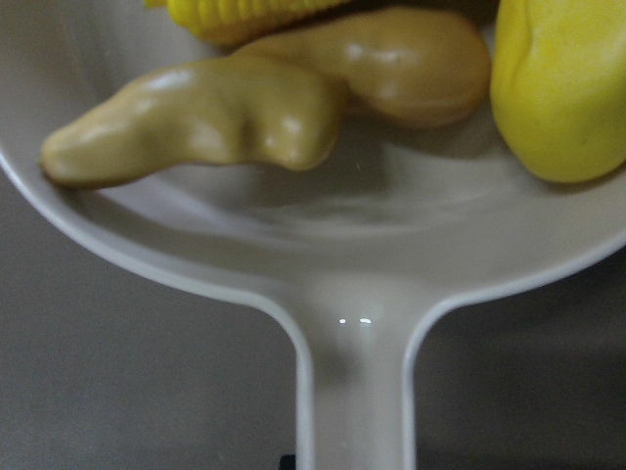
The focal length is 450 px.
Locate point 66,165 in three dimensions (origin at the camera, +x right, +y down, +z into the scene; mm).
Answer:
(-75, -22, 138)

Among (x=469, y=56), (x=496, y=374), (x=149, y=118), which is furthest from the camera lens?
(x=496, y=374)

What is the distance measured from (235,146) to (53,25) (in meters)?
0.097

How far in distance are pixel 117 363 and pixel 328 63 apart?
0.509ft

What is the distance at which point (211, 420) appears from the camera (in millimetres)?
207

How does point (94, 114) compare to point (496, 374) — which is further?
point (496, 374)

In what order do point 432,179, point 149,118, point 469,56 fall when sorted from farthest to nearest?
point 432,179 → point 469,56 → point 149,118

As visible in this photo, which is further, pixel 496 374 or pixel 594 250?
pixel 496 374

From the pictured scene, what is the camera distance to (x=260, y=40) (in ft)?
0.522

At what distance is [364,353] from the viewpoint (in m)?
0.148

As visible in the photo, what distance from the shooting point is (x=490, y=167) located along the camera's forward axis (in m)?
0.177

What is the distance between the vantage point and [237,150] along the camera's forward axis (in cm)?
14.0

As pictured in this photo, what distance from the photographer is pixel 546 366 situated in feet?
0.656

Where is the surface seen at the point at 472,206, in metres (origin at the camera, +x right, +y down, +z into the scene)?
(0.061, -0.012, 0.175)

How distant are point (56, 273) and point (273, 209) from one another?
0.330 ft

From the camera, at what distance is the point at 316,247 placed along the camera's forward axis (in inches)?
6.62

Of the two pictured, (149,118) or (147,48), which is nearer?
(149,118)

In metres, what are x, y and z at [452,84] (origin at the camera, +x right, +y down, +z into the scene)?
(0.048, -0.053, 0.157)

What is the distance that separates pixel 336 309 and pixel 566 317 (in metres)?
0.113

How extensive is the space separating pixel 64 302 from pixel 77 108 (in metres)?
0.084

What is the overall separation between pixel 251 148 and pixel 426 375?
127mm

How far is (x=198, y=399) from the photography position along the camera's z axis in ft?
0.672

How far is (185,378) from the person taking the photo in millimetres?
203
